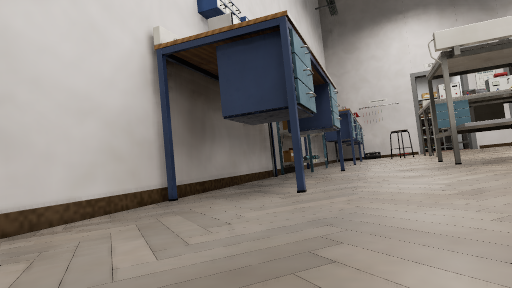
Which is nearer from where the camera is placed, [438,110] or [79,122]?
[79,122]

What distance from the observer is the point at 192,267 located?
1.721ft

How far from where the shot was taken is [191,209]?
4.370ft

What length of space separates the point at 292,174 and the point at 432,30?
7.30 meters

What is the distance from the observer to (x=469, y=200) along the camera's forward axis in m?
0.88

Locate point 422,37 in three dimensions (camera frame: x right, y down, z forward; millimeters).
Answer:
(4491, -2873, 8805)

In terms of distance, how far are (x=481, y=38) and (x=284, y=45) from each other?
1777 mm

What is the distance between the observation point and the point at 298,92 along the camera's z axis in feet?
5.43

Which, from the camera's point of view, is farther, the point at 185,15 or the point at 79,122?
the point at 185,15

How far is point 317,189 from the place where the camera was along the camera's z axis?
1.65 m

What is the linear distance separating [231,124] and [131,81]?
1.23 m

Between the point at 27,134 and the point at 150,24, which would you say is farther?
the point at 150,24

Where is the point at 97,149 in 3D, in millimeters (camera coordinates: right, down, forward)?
(-708, 25, 1459)

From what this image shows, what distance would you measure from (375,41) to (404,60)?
3.159ft

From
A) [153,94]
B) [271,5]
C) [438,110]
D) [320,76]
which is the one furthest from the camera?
[438,110]

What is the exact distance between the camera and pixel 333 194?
1.35 meters

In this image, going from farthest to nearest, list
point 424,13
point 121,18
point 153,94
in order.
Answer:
point 424,13, point 153,94, point 121,18

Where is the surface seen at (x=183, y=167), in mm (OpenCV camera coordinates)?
(-462, 150, 2079)

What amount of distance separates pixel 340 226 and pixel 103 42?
4.650 feet

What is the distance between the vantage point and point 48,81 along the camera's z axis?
1.27 m

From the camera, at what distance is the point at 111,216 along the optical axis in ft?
4.50

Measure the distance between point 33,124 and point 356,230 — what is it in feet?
3.87

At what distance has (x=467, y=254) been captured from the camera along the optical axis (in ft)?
1.52
